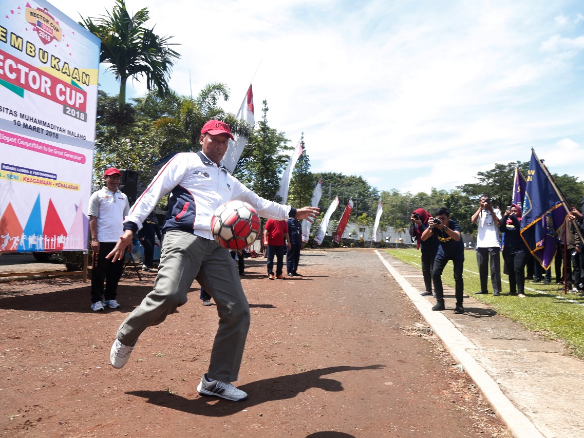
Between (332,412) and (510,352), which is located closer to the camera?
(332,412)

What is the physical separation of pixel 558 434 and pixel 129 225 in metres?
3.26

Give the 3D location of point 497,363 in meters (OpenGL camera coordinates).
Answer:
(1.98, -1.39, -4.59)

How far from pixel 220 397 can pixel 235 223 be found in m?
1.36

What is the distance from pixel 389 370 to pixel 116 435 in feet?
8.43

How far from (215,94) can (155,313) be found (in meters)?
24.1

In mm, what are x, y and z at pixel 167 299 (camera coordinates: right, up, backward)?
(-907, -585, -3532)

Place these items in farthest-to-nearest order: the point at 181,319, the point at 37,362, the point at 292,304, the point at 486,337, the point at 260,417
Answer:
the point at 292,304 → the point at 181,319 → the point at 486,337 → the point at 37,362 → the point at 260,417

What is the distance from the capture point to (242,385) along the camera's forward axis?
4056 mm

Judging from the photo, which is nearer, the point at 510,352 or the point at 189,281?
the point at 189,281

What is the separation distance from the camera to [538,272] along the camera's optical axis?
12.9 metres

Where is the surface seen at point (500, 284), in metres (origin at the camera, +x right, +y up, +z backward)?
(4.31, -1.35, -9.86)

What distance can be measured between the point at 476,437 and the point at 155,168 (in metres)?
13.0

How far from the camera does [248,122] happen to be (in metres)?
15.8

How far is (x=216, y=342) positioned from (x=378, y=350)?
2.33m

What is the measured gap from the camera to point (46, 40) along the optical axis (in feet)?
28.4

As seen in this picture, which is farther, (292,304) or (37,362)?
(292,304)

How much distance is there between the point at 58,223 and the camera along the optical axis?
8.99 m

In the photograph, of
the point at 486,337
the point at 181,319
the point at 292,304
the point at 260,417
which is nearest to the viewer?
the point at 260,417

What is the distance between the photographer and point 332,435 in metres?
3.09

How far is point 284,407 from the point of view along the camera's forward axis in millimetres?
3558

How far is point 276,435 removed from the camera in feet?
10.1

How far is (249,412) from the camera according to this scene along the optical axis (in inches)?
136
